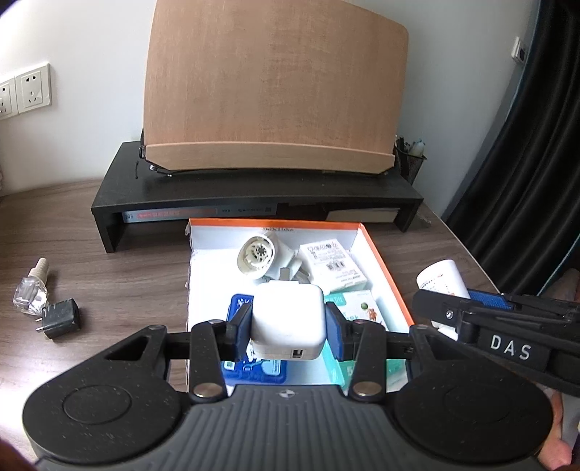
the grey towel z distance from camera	not in the image
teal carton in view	yes
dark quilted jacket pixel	not found
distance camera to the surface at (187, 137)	312 mm
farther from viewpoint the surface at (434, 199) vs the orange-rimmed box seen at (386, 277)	the surface at (434, 199)
